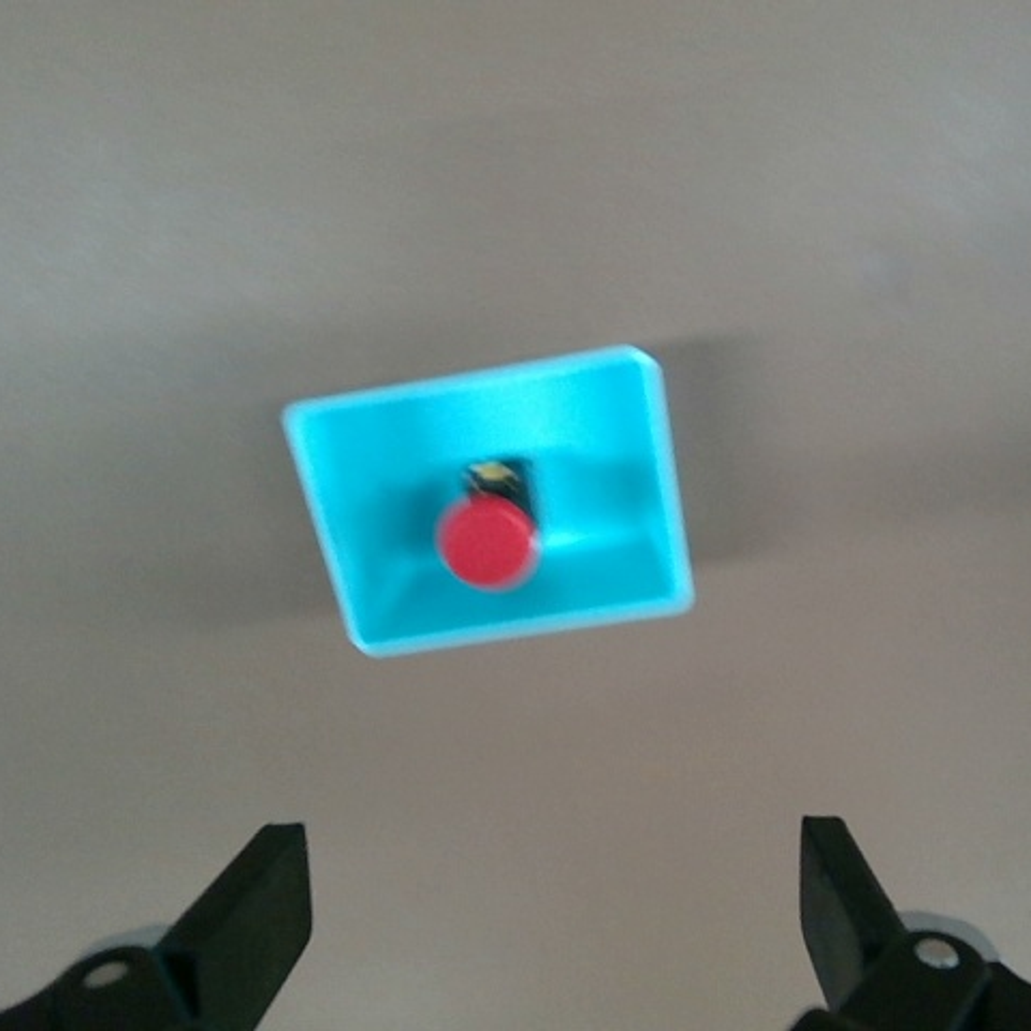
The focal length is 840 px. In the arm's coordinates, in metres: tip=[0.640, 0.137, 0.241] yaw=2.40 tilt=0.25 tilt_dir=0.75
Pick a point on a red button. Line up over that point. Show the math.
Red button: pixel (488, 538)
Spot straight below the gripper: (600, 486)
Offset right in the picture ≈ -0.041 m
Offset up in the picture ≈ 0.003 m
Picture right, in the arm's axes = (cos(yaw), sin(yaw)) = (cos(2.40), sin(2.40)) = (-0.737, 0.675)
Picture up, in the arm's axes = (-sin(yaw), cos(yaw)) = (-0.675, -0.737)
Move = offset right · picture right + offset up · picture up = -0.041 · (-0.737, 0.675) + 0.003 · (-0.675, -0.737) = (0.028, -0.030) m
Target = tip + move = (0.640, 0.137) + (0.028, -0.030) = (0.668, 0.107) m
Distance to move = √(0.028² + (-0.030)²) = 0.041 m
Already lined up (within 0.02 m)? 0.041 ≥ 0.02, so no
